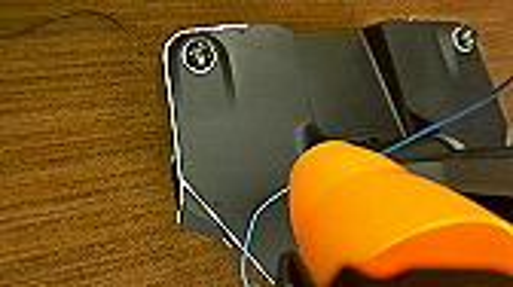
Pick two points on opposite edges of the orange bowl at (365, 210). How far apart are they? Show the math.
Real span ≈ 8.6 cm
Edge pixels: (293, 215), (475, 203)
Span in pixels = sqrt((475 - 293)^2 + (215 - 203)^2) = 182 px
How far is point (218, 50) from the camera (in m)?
0.450
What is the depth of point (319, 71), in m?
0.533
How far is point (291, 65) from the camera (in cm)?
47.4
